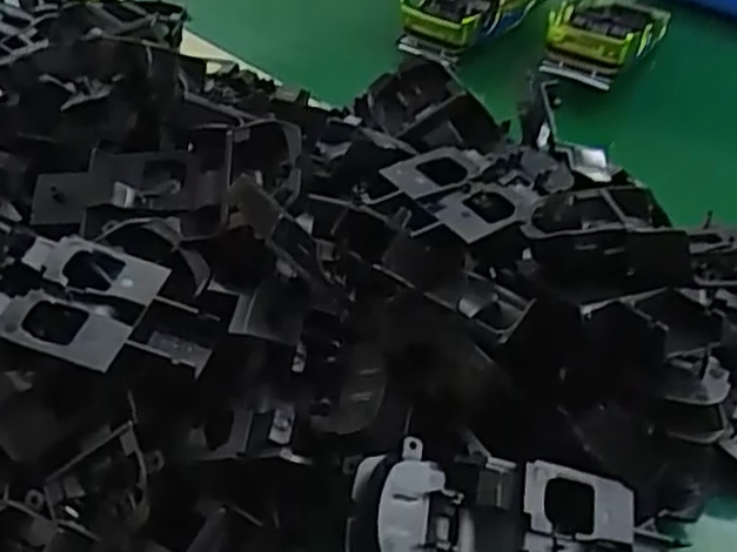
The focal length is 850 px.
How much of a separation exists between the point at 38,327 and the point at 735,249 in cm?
21.2

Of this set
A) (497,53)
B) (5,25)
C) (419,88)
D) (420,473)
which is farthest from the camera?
(497,53)

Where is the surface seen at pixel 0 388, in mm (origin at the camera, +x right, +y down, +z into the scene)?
(-116, 35, 264)

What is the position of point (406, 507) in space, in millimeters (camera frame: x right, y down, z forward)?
(10, 61, 221)

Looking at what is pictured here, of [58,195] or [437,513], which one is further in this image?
[58,195]

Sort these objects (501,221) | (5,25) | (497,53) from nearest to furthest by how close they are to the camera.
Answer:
1. (501,221)
2. (5,25)
3. (497,53)

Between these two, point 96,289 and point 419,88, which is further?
point 419,88

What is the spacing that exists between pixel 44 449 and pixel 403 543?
0.119 metres

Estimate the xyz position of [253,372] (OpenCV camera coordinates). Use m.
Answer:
(-0.036, 0.030, 0.264)

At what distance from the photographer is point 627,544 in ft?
0.785

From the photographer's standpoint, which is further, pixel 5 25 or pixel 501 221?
pixel 5 25

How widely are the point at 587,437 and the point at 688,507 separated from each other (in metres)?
0.054

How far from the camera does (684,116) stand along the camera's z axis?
1.759ft

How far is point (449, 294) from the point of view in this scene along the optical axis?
23.7 cm

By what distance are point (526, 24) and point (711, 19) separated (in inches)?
4.60

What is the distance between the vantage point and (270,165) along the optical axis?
28.2 cm

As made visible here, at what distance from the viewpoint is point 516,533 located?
0.227 meters

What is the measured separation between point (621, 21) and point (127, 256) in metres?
0.339

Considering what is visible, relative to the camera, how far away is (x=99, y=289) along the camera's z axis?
262mm

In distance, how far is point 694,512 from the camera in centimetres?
27.5

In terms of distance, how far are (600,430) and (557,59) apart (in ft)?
0.900

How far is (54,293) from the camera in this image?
258 mm

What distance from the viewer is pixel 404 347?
239mm
